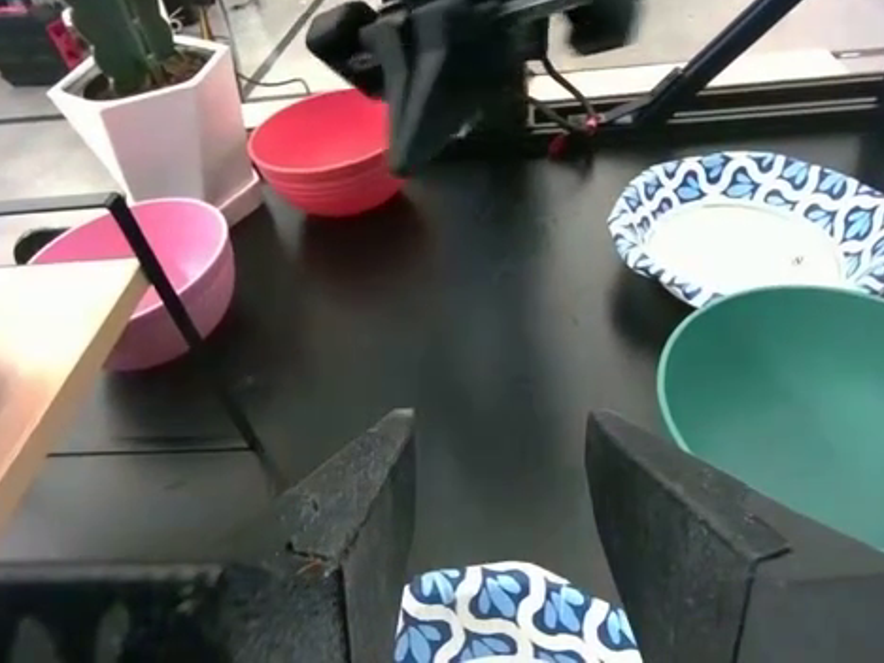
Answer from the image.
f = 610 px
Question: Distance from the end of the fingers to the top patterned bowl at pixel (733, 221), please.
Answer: 438 millimeters

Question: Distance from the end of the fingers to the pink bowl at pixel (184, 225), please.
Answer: 441 millimeters

